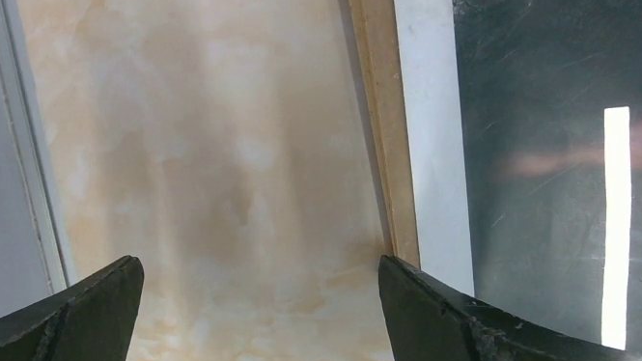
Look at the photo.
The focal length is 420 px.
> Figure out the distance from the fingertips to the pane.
0.115 meters
